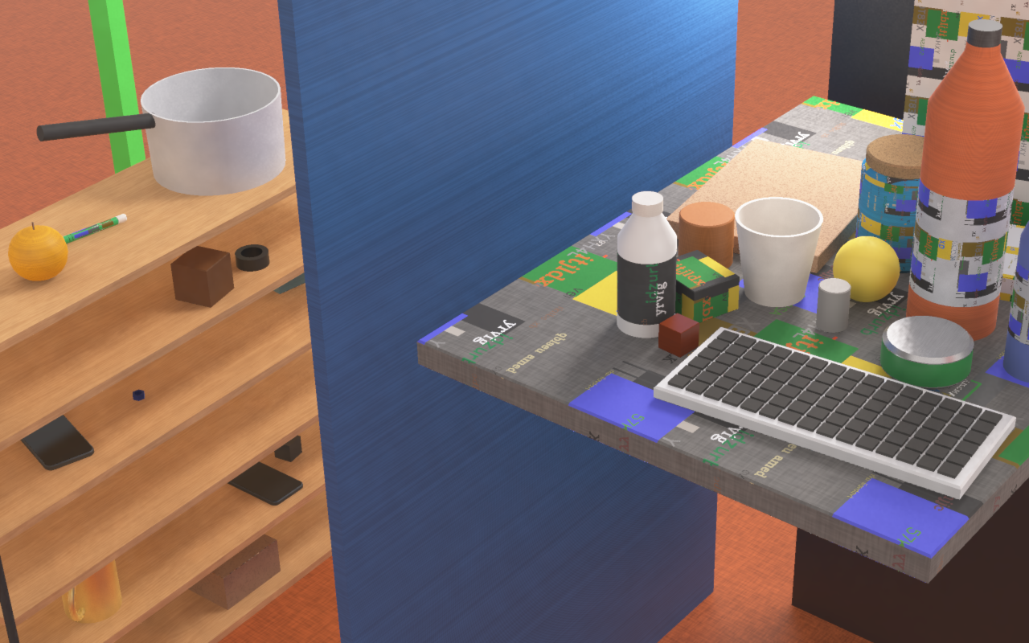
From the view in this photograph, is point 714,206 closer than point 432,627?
Yes

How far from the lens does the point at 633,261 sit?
1696 mm

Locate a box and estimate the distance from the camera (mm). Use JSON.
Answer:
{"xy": [704, 288], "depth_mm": 1740}

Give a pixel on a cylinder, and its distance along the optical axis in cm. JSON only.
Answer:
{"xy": [707, 231], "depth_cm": 181.6}

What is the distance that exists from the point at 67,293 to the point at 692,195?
0.843m

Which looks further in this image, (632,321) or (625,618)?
(625,618)

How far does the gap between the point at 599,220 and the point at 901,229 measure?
0.471 meters

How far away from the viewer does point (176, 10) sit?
5065 mm

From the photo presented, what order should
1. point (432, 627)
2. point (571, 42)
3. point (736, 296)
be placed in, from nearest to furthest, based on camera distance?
point (736, 296) < point (571, 42) < point (432, 627)

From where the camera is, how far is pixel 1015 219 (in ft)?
6.248

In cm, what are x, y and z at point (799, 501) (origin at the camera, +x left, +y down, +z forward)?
(-24.4, 15.4, 149.9)

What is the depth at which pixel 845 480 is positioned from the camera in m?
1.522

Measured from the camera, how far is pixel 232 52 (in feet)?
15.668

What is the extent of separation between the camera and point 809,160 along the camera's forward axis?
6.649 feet

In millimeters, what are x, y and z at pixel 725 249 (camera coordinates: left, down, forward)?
(-221, -75, 1834)

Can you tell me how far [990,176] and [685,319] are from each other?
1.038 feet

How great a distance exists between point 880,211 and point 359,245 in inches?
21.25

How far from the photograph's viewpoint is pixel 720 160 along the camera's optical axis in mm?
2080

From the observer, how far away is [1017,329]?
1.633 metres
